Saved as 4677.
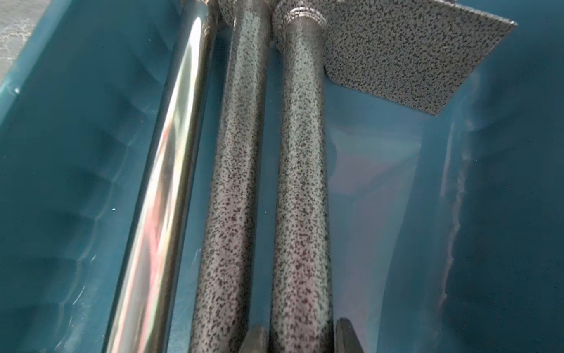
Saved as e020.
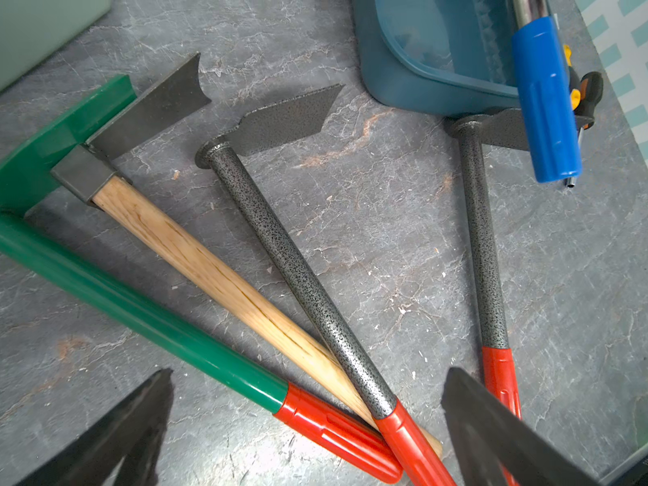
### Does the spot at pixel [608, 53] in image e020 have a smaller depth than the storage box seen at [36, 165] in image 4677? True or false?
false

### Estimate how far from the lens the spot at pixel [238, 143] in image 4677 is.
around 128mm

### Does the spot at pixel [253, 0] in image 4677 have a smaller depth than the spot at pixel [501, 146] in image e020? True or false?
true

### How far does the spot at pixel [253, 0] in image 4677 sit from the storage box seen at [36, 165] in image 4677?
around 134mm

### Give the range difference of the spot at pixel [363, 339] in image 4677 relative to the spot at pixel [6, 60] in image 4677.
around -34mm

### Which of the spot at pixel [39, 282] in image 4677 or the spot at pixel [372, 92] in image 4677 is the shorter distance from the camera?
the spot at pixel [39, 282] in image 4677

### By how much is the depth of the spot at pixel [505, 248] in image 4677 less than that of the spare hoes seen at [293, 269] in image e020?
58mm

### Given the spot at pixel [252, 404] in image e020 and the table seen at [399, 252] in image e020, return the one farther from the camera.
the table seen at [399, 252] in image e020

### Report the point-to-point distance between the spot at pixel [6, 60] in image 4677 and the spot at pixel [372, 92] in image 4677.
around 249mm

